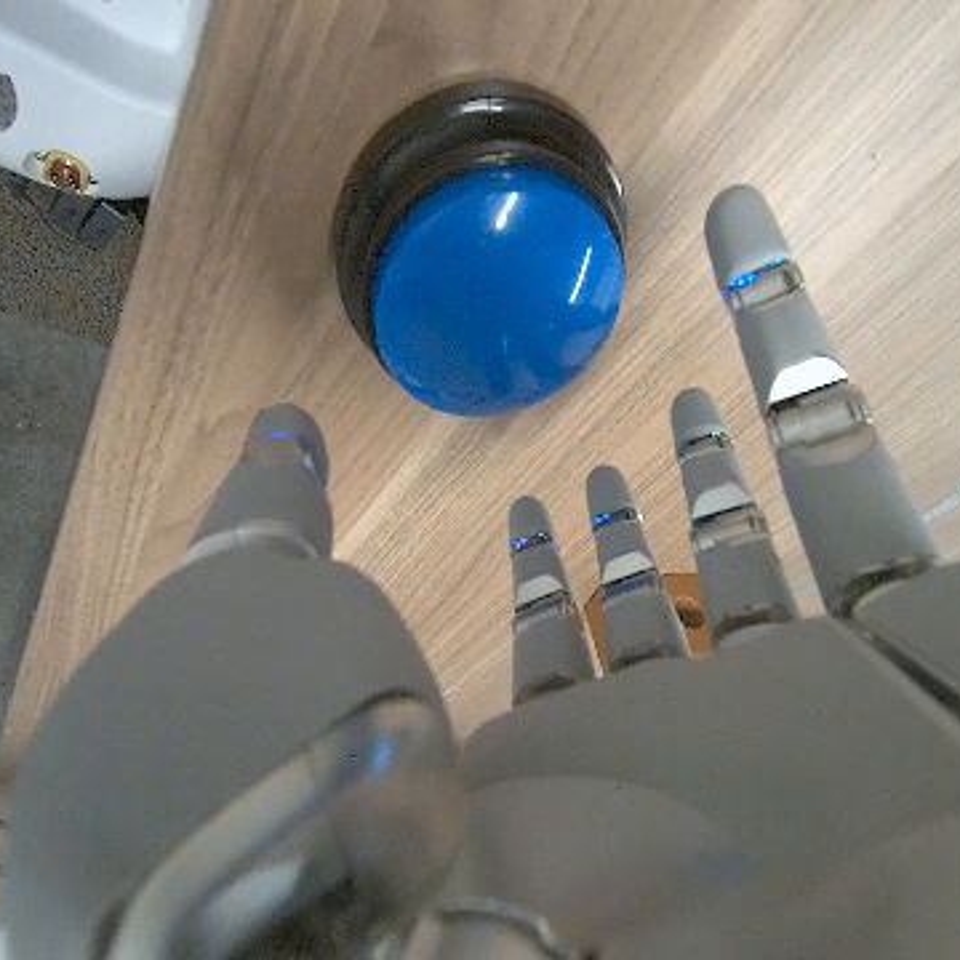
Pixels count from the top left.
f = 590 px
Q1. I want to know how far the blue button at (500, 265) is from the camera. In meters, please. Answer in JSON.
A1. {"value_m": 0.149}

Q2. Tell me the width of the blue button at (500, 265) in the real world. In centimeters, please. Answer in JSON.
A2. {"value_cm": 6.7}

